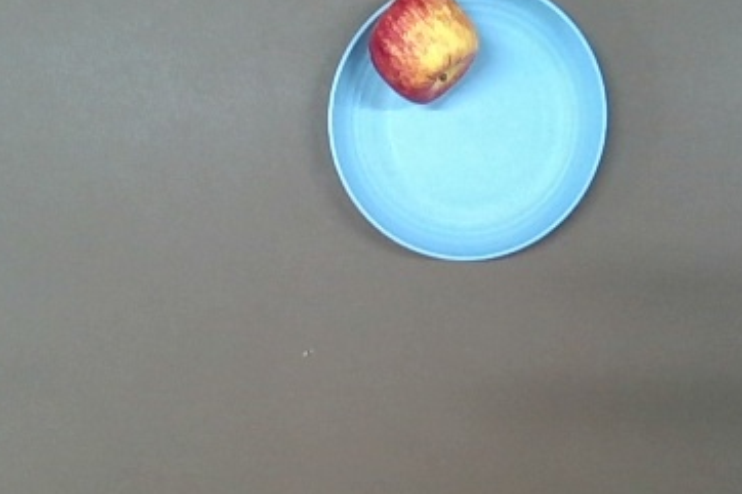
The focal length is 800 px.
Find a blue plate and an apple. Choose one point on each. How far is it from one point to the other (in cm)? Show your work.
Blue plate: at (470, 175), depth ≈ 59.5 cm
Apple: at (425, 42), depth ≈ 51.3 cm
Offset across the image ≈ 7.9 cm
Depth offset = 59.5 - 51.3 = 8.2 cm
Total distance = √(offset across the image² + depth offset²) = √(7.9² + 8.2²) = 11.4 cm
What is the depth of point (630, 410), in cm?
63.2
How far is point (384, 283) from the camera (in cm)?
62.0
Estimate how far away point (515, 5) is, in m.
0.562
